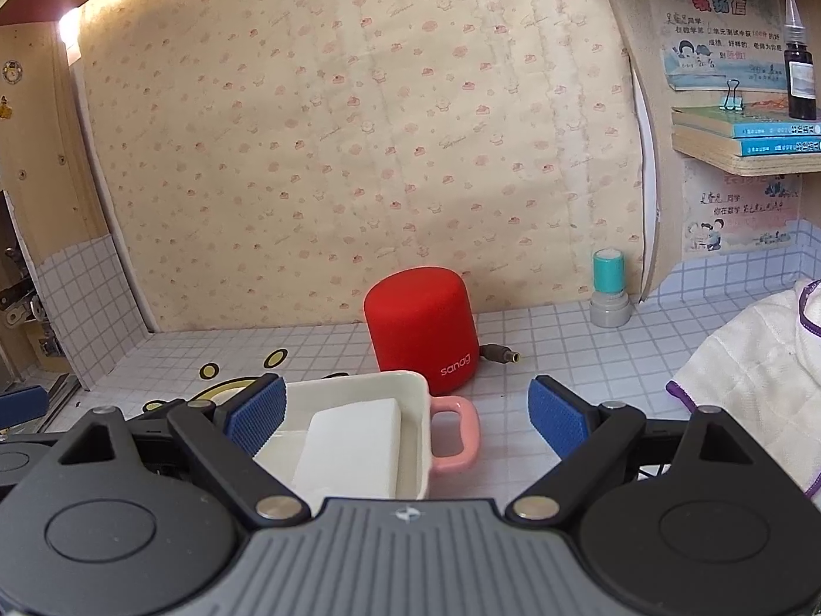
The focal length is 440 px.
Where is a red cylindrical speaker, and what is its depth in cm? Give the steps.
Pixel: (420, 320)
Opposite edges: (373, 344), (473, 320)
Span in the image = sqrt((473 - 373)^2 + (344 - 320)^2) = 103 px
Actual span ≈ 7.3 cm
Distance = focal length * actual span / span in the image = 440 * 7.3 / 103 = 31.2 cm
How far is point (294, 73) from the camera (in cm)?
34.3
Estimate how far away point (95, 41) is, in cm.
35.6
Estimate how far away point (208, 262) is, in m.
0.452
